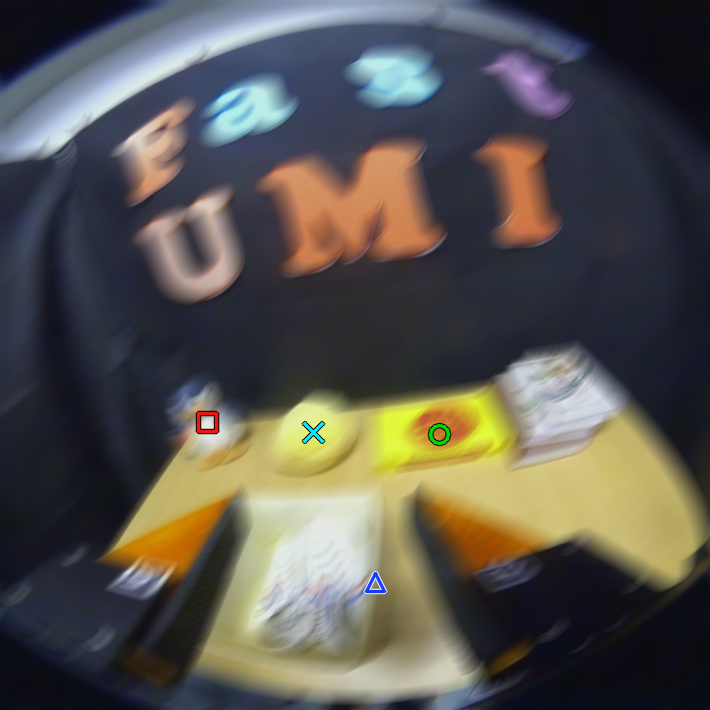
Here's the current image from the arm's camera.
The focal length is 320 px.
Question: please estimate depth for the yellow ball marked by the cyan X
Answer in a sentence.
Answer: The z-distance from the camera to the yellow ball marked by the cyan X is 0.600 meters.

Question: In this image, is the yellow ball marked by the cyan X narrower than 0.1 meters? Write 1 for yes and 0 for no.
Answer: 0

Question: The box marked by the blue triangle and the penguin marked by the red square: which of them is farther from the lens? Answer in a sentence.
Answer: Depth comparison of the box marked by the blue triangle and the penguin marked by the red square: the farther is the penguin.

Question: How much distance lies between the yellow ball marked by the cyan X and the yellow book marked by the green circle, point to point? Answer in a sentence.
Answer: Taking depth into account, the yellow ball marked by the cyan X and the yellow book marked by the green circle are 0.241 meters apart.

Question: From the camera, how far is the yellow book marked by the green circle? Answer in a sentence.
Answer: The scene depth at the yellow book marked by the green circle is 0.577 meters.

